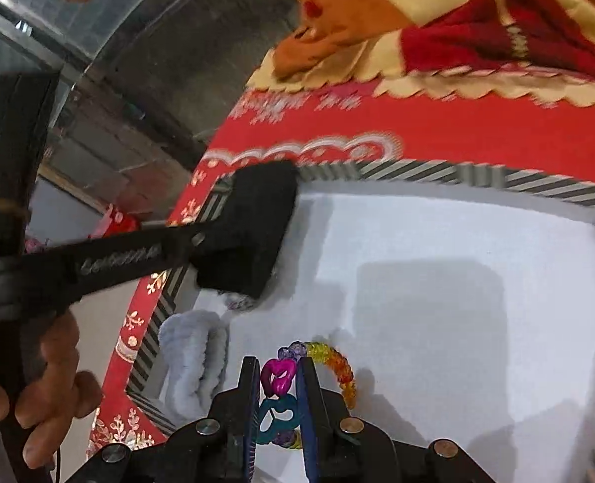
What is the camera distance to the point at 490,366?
0.435 feet

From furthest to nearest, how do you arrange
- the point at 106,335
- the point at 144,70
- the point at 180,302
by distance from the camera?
the point at 106,335
the point at 144,70
the point at 180,302

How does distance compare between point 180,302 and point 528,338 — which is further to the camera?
point 180,302

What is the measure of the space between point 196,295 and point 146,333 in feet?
0.200

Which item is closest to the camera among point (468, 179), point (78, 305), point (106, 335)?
point (468, 179)

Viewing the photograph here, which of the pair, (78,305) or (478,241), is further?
(78,305)

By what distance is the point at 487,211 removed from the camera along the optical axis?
0.176 m

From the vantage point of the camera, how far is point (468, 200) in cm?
18.5

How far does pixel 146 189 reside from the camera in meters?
1.591

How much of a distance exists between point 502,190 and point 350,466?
0.178 m

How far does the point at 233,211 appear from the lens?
203 millimetres

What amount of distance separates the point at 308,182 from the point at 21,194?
0.206 meters

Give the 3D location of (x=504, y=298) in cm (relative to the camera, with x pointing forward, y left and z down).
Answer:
(14.6, -12.0, 2.7)

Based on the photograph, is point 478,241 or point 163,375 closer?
point 478,241

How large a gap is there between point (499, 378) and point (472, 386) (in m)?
0.017

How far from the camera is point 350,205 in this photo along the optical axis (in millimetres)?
236

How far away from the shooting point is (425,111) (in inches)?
9.97

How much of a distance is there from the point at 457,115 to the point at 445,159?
0.058m

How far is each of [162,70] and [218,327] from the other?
88.2cm

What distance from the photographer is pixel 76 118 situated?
103.2cm

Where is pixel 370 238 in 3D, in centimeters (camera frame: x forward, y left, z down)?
(21.3, -5.2, -0.3)

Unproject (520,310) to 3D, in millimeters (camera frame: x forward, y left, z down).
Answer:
(138, -128, 33)

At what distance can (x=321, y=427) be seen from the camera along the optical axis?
0.070m
